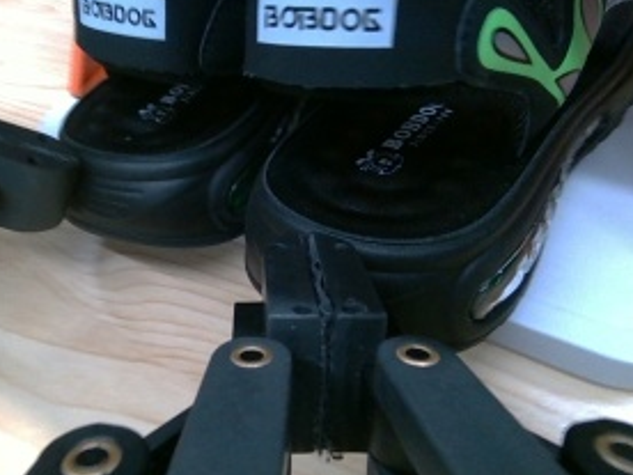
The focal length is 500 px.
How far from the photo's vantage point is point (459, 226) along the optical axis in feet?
0.305

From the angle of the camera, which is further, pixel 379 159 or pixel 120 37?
pixel 120 37

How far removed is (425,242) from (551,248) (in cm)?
7.3

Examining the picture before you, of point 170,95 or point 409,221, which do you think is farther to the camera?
point 170,95

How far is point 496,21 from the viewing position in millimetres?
106

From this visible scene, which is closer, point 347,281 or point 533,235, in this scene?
point 347,281

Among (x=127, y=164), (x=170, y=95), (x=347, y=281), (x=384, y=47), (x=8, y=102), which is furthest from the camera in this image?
(x=8, y=102)

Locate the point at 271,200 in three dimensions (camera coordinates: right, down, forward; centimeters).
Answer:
(-0.9, -0.7, 10.0)

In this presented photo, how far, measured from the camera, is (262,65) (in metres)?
0.112

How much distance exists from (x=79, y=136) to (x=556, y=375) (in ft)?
0.477

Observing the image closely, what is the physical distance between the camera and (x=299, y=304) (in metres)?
0.075

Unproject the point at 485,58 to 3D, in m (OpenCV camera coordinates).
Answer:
(0.034, -0.037, 0.107)

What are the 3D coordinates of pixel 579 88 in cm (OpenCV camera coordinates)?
(6.8, -3.9, 13.7)

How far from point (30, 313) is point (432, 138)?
13.4cm

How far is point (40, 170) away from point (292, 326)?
0.280 ft

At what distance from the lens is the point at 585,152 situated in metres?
0.157

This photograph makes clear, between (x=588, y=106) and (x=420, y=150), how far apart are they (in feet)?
0.181

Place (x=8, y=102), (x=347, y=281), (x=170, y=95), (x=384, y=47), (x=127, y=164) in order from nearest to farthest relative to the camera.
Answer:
1. (x=347, y=281)
2. (x=384, y=47)
3. (x=127, y=164)
4. (x=170, y=95)
5. (x=8, y=102)

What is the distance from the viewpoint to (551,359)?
13.1 centimetres

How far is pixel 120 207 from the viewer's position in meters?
0.131

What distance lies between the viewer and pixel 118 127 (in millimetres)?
140

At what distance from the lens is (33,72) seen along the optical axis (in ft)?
0.832
